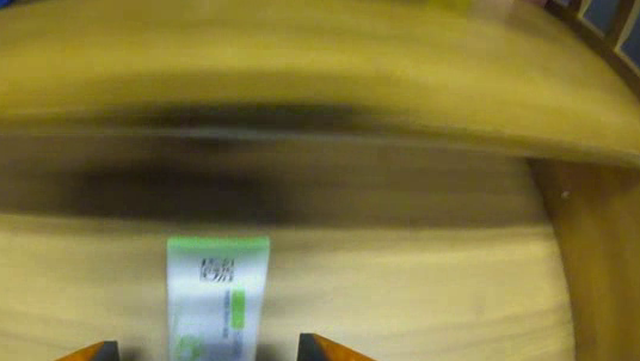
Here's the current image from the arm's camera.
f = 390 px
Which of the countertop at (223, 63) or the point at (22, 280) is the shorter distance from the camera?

That would be the countertop at (223, 63).

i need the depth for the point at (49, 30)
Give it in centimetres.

12.5 cm, roughly.

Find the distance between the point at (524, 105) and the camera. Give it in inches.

About 5.5 in from the camera.

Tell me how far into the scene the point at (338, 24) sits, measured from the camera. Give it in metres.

It's 0.153 m away.

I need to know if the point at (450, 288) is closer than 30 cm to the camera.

Yes.

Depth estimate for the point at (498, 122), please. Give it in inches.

5.1 in, roughly.

